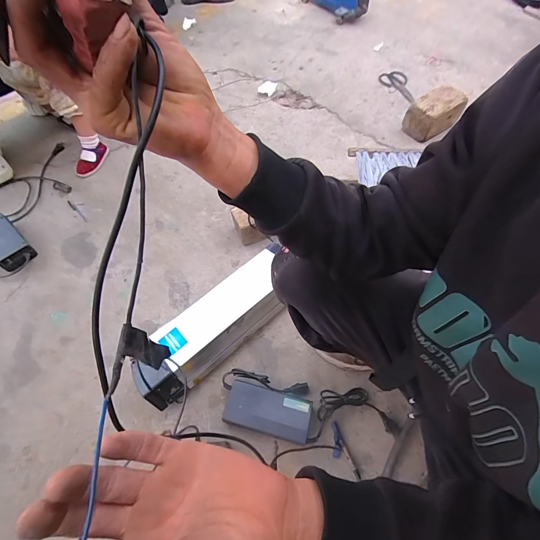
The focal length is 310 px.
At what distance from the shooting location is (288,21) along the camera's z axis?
67.11 inches

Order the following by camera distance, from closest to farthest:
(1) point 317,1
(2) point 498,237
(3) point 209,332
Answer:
(2) point 498,237
(3) point 209,332
(1) point 317,1

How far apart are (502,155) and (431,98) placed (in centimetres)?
108.2

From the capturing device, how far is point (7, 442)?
2.249 feet

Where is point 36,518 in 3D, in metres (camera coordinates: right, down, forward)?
(-0.122, 0.130, 0.163)

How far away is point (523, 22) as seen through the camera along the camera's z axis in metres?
1.487

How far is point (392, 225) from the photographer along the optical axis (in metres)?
0.321

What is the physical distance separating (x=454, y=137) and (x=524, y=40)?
1830 mm

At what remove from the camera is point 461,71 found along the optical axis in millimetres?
1361

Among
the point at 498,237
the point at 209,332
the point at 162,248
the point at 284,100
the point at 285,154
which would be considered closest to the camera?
the point at 498,237

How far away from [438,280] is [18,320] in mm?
988

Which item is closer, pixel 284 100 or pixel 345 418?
pixel 345 418

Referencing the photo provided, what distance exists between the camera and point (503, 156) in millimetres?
221

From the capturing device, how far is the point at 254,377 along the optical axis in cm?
69.7

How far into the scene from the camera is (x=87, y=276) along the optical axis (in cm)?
90.0

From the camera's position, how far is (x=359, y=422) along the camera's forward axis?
69.0cm

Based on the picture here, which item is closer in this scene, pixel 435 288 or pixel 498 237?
pixel 498 237

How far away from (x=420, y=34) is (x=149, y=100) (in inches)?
72.20

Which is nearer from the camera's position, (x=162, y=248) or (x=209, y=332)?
(x=209, y=332)

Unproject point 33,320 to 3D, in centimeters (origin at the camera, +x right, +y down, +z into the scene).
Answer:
(-62.7, 13.3, 82.7)

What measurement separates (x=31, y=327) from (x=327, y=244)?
0.860 metres

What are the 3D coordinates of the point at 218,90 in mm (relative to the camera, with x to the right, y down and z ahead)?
(-224, -786, 1368)

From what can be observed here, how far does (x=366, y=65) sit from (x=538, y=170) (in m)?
1.507
